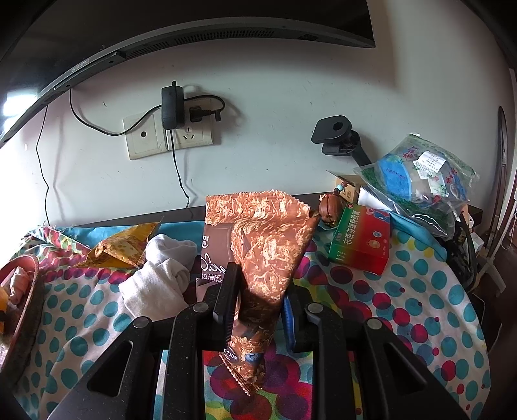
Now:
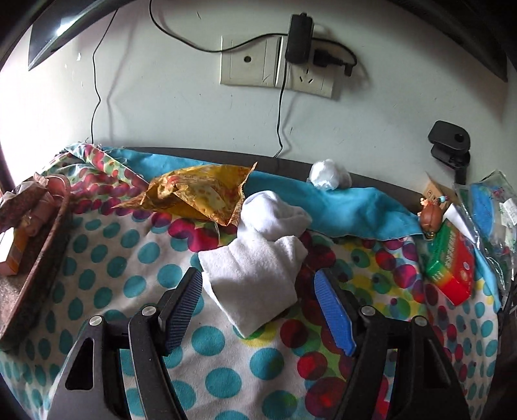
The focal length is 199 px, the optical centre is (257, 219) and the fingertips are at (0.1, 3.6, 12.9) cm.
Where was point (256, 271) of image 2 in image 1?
[146, 285]
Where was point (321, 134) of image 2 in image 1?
[217, 176]
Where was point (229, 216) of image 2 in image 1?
[138, 259]
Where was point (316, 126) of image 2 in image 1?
[210, 171]
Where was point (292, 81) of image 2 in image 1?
[179, 141]
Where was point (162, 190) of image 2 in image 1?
[97, 251]
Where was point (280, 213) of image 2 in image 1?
[165, 246]
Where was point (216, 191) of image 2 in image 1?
[130, 244]
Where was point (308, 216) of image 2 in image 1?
[194, 244]
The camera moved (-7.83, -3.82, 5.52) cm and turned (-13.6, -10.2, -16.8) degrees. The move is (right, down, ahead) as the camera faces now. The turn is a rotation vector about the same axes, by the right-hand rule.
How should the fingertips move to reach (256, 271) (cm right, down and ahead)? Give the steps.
Match in image 1: (146, 285)
Lens distortion: too large to triangulate
Depth by eye ≈ 12.1 cm
Right of the camera = (x - centre x) * depth / focal length = (256 - 257) * 12.1 / 199 = -0.1 cm
Down from the camera = (y - centre y) * depth / focal length = (271 - 219) * 12.1 / 199 = 3.2 cm
From the fingertips = (right, down, depth) - fingertips = (-0.1, 3.2, 12.1) - (0.1, 3.6, 12.9) = (-0.2, -0.4, -0.8) cm
Is that point where the fingertips would close? yes
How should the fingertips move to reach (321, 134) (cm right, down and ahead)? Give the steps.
Match in image 1: (217, 176)
Lens distortion: too large to triangulate
Depth by eye ≈ 29.0 cm
Right of the camera ≈ 10.4 cm
Down from the camera ≈ -13.8 cm
From the fingertips = (right, down, depth) - fingertips = (10.4, -13.8, 29.0) - (0.1, 3.6, 12.9) = (10.3, -17.4, 16.1) cm
Is that point where the fingertips would close? no
